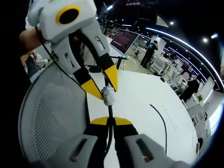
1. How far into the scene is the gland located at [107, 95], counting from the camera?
12 centimeters, roughly.
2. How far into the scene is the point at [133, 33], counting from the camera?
51 centimeters, roughly.
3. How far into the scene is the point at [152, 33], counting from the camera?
425 centimeters, roughly.
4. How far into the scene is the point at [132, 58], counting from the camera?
401 centimeters, roughly.
